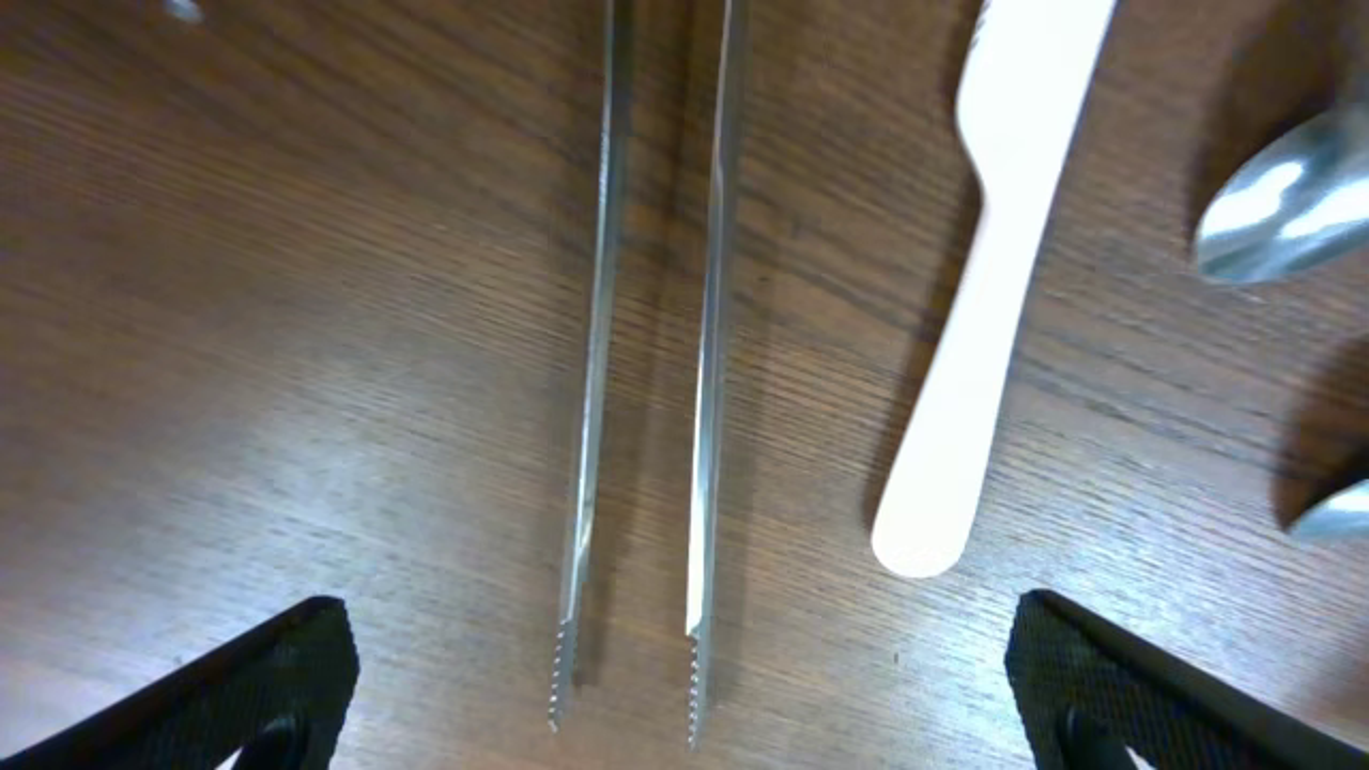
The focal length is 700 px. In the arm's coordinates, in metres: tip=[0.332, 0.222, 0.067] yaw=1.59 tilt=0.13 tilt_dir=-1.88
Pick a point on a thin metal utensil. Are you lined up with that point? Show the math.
Thin metal utensil: pixel (572, 638)
Going straight down, the gripper lands at: (722, 397)
Error right in the picture ≈ -0.043 m
Error up in the picture ≈ -0.080 m
Picture right, in the arm's axes = (cos(yaw), sin(yaw)) = (cos(1.59), sin(1.59)) = (-0.019, 1.000)
Picture up, in the arm's axes = (-sin(yaw), cos(yaw)) = (-1.000, -0.019)
Move = error right × picture right + error up × picture up = -0.043 × (-0.019, 1.000) + (-0.080) × (-1.000, -0.019) = (0.081, -0.041) m
Target = tip + move = (0.332, 0.222) + (0.081, -0.041) = (0.413, 0.181) m
Distance to move = √(0.081² + (-0.041)²) = 0.091 m
Lined up (within 0.02 m)? 0.091 ≥ 0.02, so no
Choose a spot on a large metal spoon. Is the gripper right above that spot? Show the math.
Large metal spoon: pixel (1286, 221)
Going straight down, the gripper lands at: (722, 397)
Error right in the picture ≈ 0.105 m
Error up in the picture ≈ 0.046 m
Picture right, in the arm's axes = (cos(yaw), sin(yaw)) = (cos(1.59), sin(1.59)) = (-0.019, 1.000)
Picture up, in the arm's axes = (-sin(yaw), cos(yaw)) = (-1.000, -0.019)
Move = error right × picture right + error up × picture up = 0.105 × (-0.019, 1.000) + 0.046 × (-1.000, -0.019) = (-0.048, 0.104) m
Target = tip + move = (0.332, 0.222) + (-0.048, 0.104) = (0.284, 0.326) m
Distance to move = √((-0.048)² + 0.104²) = 0.115 m
Lined up (within 0.02 m)? 0.115 ≥ 0.02, so no
